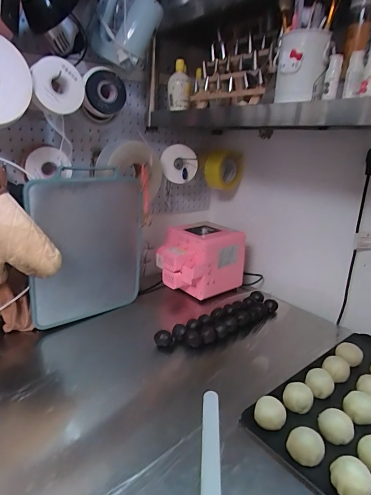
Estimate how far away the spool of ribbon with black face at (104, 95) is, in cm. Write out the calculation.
Endpoints: (103, 66), (103, 124)
True size ≈ 13.4 cm
Apparent size = 124 - 66 = 58 px
Focal length ≈ 330 px
Distance from the camera = focal length × true size / apparent size = 330 × 13.4 / 58 = 76.2 cm
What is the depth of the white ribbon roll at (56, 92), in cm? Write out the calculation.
Endpoints: (57, 56), (57, 114)
True size ≈ 11.9 cm
Apparent size = 114 - 56 = 58 px
Distance from the camera = focal length × true size / apparent size = 330 × 11.9 / 58 = 67.7 cm
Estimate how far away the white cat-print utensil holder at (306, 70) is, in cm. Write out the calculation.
Endpoints: (307, 28), (296, 102)
True size ≈ 12.7 cm
Apparent size = √((307 - 296)² + (102 - 28)²) = 75 px
Distance from the camera = focal length × true size / apparent size = 330 × 12.7 / 75 = 55.9 cm
